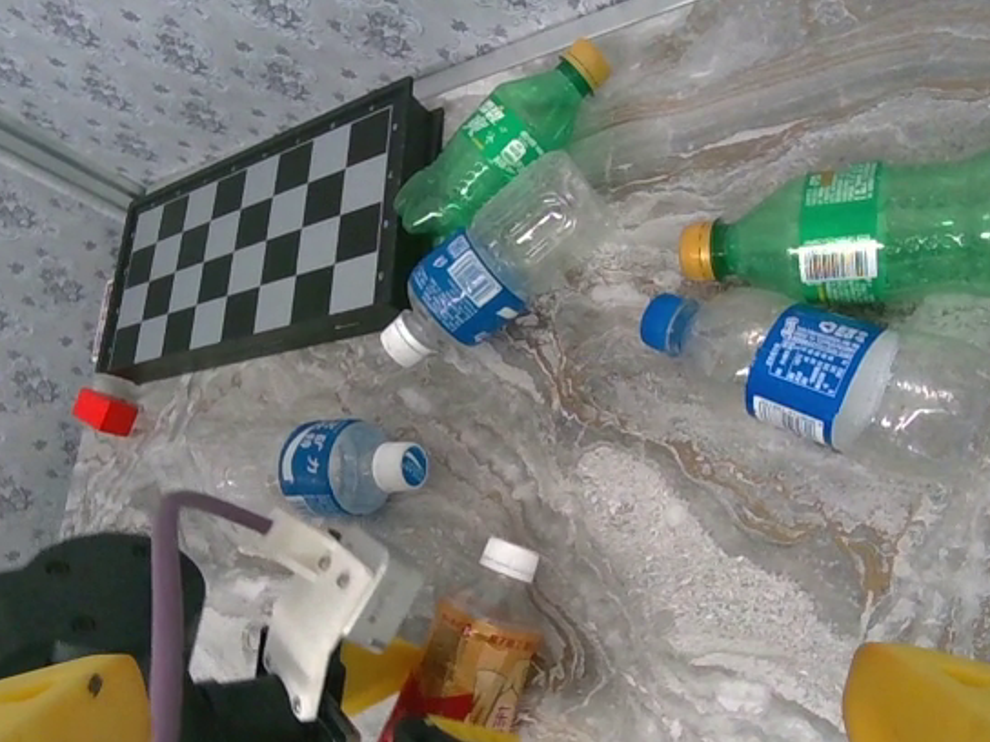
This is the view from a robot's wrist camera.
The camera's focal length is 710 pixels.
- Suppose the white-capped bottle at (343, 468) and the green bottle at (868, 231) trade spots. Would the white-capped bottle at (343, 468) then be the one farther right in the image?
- Yes.
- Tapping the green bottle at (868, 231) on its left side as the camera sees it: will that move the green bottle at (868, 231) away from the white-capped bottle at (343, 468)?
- Yes.
